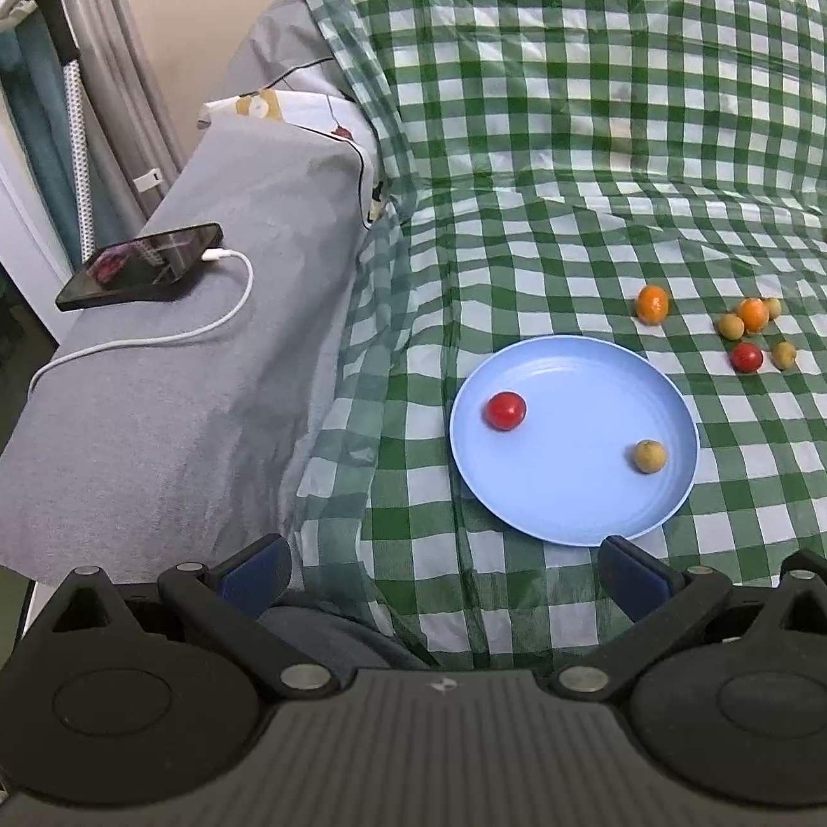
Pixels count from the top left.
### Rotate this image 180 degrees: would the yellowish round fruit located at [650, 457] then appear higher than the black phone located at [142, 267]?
Yes

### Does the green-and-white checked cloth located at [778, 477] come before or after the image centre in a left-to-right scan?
After

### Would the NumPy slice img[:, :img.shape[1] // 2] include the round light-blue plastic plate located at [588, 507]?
No

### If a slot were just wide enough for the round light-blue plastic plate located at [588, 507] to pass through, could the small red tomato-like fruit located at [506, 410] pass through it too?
Yes

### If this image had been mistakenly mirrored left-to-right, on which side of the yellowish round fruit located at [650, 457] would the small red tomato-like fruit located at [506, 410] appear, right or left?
Right

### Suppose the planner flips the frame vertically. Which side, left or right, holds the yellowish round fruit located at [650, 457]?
Right

